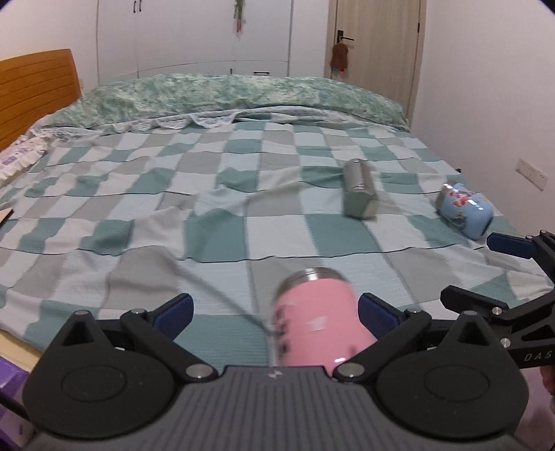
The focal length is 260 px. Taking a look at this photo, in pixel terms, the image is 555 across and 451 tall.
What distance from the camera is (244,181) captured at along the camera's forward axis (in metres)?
0.504

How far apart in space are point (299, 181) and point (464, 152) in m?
1.785

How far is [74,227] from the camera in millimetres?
370

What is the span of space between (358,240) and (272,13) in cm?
207.2

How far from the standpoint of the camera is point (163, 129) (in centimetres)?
82.4

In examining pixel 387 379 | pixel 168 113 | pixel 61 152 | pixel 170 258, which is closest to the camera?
pixel 387 379

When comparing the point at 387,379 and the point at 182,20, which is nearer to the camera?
the point at 387,379

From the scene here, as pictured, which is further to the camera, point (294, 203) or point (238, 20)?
point (238, 20)

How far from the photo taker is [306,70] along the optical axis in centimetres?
182.7

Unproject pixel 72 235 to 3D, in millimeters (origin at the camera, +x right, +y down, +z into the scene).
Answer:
(-357, 6, 350)

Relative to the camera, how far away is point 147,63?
1651 millimetres

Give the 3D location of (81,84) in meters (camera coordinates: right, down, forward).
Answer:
(-1.611, -1.221, 1.419)

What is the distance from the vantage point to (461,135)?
1522 millimetres

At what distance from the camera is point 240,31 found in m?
1.589

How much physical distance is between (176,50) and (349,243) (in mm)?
2159

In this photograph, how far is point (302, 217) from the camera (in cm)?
43.4

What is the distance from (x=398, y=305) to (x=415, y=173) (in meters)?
0.442

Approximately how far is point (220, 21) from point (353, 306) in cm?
222.9

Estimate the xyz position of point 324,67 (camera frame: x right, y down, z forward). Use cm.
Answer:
(39.4, -135.9, 181.3)

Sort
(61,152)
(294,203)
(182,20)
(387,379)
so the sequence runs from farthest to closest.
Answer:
(182,20), (61,152), (294,203), (387,379)

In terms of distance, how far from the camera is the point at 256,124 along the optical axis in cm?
85.5

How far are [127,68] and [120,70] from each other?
78 mm

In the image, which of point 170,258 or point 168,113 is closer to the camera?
point 170,258
